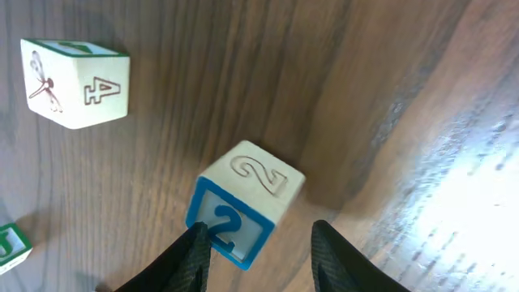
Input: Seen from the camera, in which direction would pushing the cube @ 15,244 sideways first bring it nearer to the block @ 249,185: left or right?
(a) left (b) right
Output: (b)
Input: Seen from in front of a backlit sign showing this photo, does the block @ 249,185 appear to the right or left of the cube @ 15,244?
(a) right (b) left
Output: (a)
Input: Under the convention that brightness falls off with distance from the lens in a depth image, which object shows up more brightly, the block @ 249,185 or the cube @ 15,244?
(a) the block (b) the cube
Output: (a)
